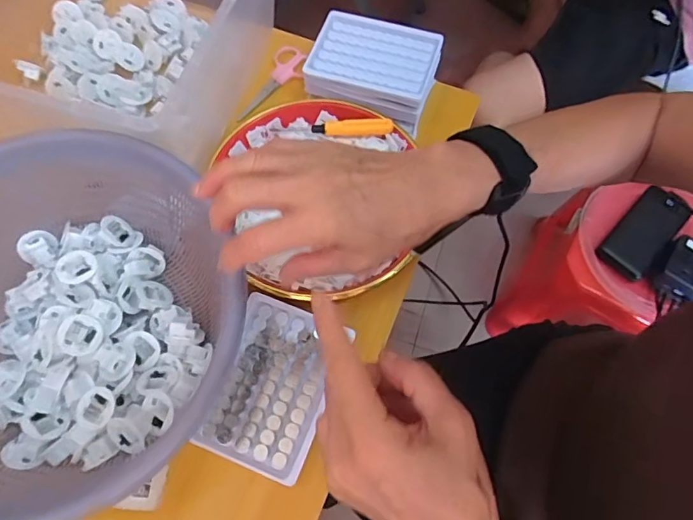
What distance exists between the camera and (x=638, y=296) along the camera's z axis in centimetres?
70.9

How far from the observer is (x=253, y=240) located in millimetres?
275

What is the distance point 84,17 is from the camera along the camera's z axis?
1.915 ft

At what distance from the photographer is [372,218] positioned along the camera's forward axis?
0.917ft

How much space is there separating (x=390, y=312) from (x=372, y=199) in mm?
178

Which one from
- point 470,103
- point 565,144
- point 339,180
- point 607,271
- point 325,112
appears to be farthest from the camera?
point 607,271

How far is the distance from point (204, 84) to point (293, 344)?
320 mm

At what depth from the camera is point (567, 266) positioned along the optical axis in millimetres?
768

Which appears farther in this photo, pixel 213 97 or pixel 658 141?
pixel 213 97

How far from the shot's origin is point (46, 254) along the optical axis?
1.506 ft

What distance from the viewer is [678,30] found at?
775mm

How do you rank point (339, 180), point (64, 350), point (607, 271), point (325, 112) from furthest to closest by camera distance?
point (607, 271)
point (325, 112)
point (64, 350)
point (339, 180)

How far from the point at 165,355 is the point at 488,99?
57.9 cm

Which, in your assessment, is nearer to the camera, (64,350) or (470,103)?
(64,350)

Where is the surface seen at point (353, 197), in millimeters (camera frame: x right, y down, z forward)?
(4, -34, 274)

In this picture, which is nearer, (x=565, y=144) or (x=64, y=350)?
(x=565, y=144)

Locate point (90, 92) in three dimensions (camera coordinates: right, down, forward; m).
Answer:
(-0.275, -0.180, 0.541)

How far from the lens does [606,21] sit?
0.778 m

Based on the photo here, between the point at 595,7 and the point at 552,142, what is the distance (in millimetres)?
595

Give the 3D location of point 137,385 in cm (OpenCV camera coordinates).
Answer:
(-16.9, 10.2, 40.8)

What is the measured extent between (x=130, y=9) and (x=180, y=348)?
41.4 centimetres

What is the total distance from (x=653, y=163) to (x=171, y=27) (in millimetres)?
519

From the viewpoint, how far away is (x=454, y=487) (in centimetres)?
23.1
